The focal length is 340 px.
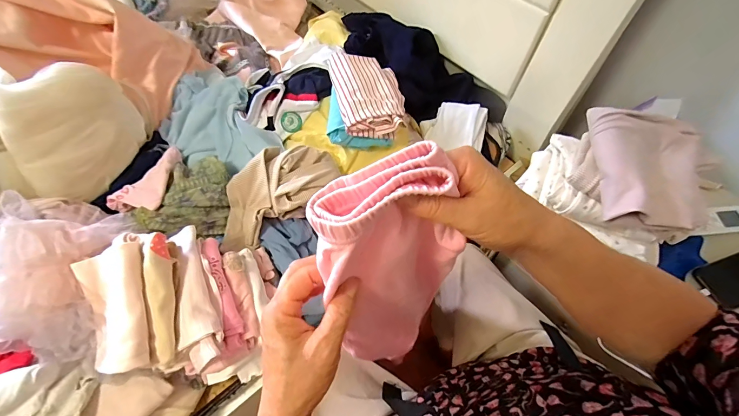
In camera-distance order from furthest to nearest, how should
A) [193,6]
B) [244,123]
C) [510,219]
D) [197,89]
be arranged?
[193,6] > [197,89] > [244,123] > [510,219]

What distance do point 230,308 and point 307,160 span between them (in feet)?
1.04

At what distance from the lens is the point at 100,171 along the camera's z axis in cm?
66.1

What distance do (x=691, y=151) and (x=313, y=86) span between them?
695 millimetres

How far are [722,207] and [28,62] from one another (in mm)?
1359

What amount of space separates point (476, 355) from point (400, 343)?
0.17 metres

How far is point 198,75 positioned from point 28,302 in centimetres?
63.1

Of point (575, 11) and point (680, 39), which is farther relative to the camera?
point (680, 39)

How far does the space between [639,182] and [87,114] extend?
92.1cm

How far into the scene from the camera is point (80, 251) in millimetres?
525

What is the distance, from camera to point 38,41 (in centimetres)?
63.2

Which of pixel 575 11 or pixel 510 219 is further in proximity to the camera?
pixel 575 11

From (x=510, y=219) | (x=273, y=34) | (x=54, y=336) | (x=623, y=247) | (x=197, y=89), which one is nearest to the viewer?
(x=510, y=219)

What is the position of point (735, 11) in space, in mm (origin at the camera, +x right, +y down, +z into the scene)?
(993, -533, 927)

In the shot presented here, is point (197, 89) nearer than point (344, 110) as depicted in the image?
No

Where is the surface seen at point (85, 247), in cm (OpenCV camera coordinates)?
(-44.1, 6.1, 53.0)

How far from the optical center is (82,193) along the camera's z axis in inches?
25.37

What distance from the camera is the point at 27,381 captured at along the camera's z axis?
0.49m

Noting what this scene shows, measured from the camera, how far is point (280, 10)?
992 mm

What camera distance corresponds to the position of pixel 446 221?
0.800ft

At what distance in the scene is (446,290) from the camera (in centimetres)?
67.7

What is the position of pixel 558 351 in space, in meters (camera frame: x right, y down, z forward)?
(0.261, 0.198, 0.472)

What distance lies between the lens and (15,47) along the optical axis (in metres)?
0.61
